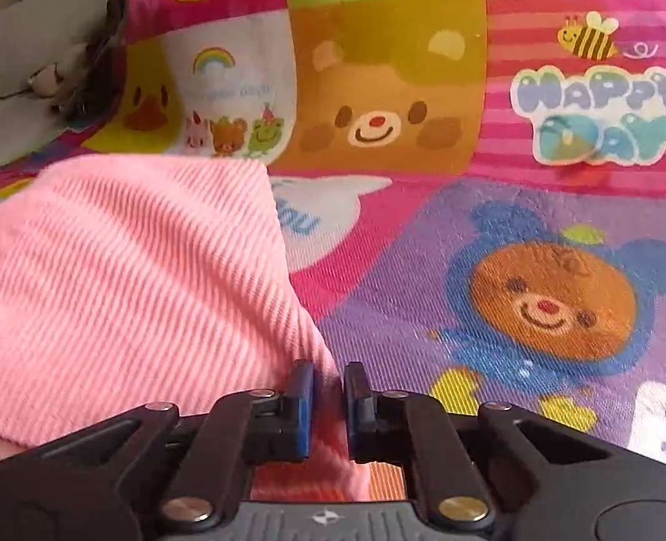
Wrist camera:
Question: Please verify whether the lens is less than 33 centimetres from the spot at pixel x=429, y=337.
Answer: yes

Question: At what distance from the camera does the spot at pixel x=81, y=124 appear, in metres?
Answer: 0.691 metres

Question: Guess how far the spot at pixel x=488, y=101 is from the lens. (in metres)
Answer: 0.345 metres

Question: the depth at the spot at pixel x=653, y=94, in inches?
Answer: 10.2 inches

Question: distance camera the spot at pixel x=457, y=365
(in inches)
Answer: 7.2 inches

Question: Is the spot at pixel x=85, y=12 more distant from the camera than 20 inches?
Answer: yes

